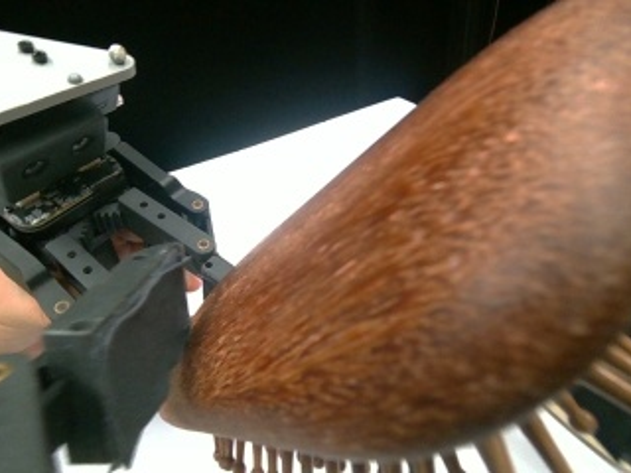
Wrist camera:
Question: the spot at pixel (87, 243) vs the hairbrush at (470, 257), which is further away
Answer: The spot at pixel (87, 243), I'd say.

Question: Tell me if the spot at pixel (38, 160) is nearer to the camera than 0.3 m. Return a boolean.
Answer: true

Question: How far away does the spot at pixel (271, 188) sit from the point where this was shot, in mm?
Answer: It's about 448 mm away.

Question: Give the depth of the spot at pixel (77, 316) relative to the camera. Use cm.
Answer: Depth: 6 cm.

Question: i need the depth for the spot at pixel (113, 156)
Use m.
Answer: Depth: 0.19 m.

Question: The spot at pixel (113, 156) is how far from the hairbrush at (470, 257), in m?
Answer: It comes to 0.19 m.

